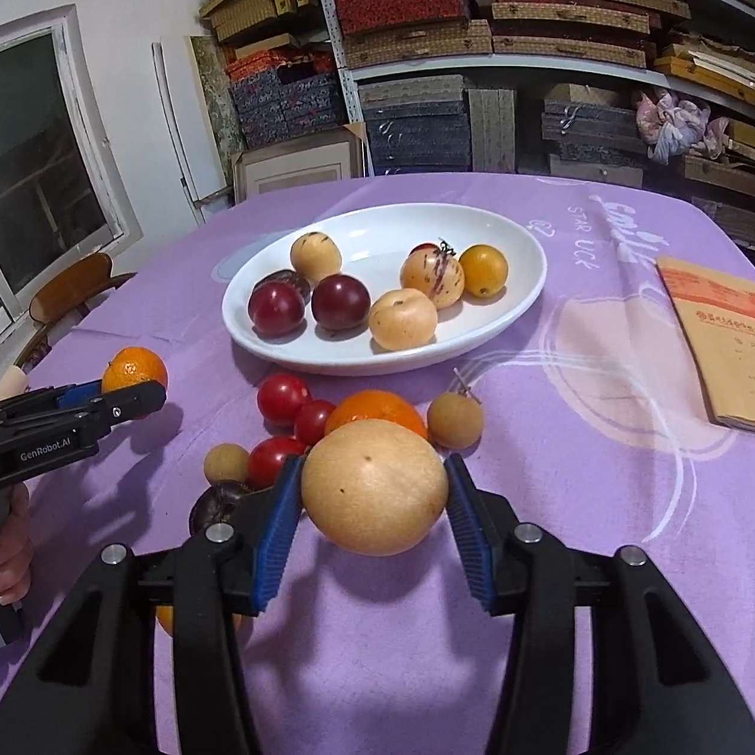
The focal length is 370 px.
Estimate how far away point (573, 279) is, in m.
0.27
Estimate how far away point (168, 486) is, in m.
0.19
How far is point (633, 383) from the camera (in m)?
0.18
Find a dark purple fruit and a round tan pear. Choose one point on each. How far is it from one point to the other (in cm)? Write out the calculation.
Dark purple fruit: at (217, 505), depth ~ 15.2 cm
Round tan pear: at (373, 493), depth ~ 9.7 cm
Gap across the image ~ 7.8 cm
Depth gap = 15.2 - 9.7 = 5.5 cm
Distance = sqrt(gap across the image**2 + depth gap**2) = sqrt(7.8**2 + 5.5**2) = 9.5 cm
